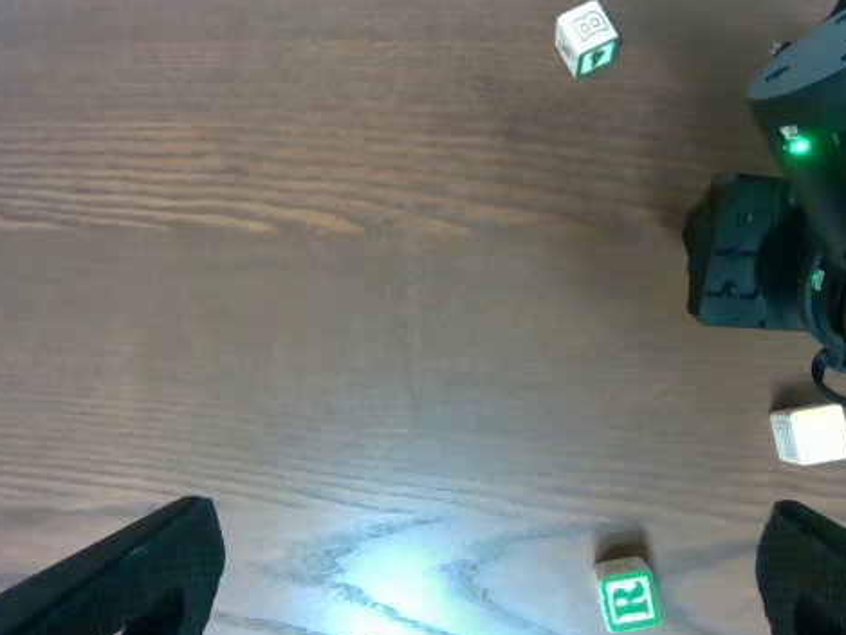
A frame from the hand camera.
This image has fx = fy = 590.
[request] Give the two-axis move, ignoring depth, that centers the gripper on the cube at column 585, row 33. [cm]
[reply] 6.4 cm right, 7.3 cm up
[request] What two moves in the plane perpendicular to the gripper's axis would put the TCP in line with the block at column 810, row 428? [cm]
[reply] 18.4 cm right, 12.6 cm down
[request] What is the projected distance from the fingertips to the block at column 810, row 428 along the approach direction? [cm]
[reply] 19.8 cm
